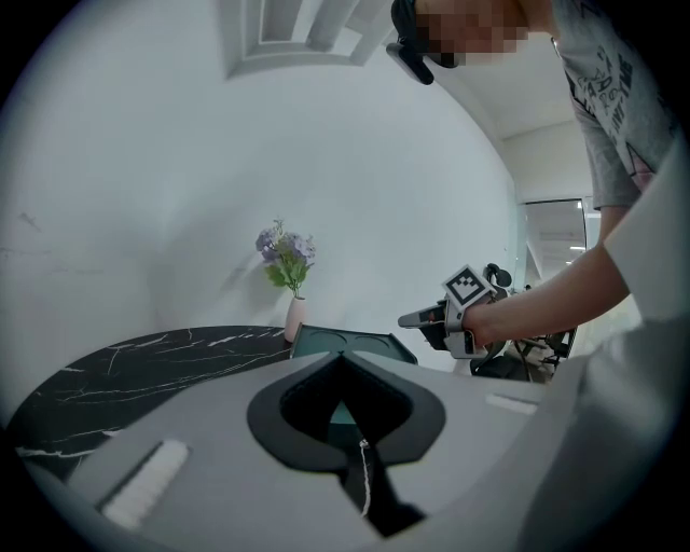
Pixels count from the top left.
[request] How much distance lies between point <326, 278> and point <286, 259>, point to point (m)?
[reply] Approx. 0.197m.
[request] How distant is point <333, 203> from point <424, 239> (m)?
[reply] Approx. 0.461m.
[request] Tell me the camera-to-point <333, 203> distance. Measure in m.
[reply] Approx. 0.534m.
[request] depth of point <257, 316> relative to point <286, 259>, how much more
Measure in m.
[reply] Approx. 0.100m.
